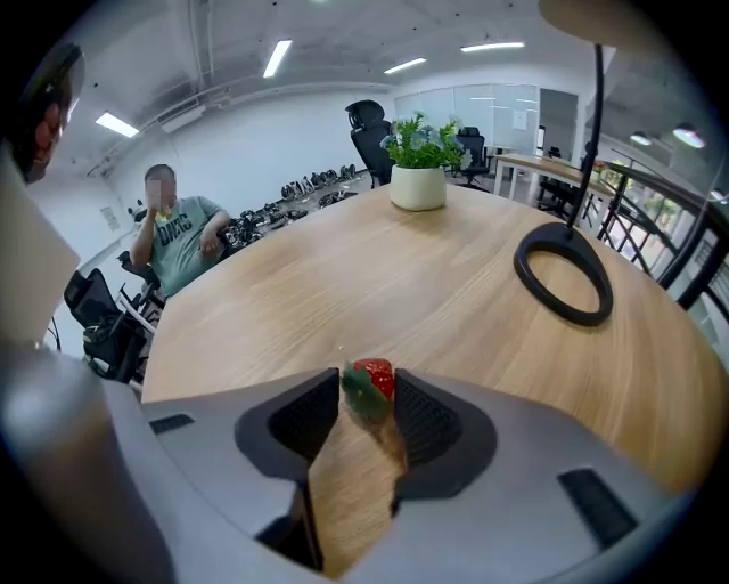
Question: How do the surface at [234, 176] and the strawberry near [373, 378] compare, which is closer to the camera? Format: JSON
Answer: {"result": "strawberry near [373, 378]"}

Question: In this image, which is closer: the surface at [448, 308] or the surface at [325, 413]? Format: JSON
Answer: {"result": "surface at [325, 413]"}

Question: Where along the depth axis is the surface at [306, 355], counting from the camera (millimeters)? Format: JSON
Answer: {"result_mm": 142}

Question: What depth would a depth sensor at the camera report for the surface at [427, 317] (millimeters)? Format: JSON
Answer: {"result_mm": 149}

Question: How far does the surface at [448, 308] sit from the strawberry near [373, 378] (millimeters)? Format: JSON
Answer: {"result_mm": 96}

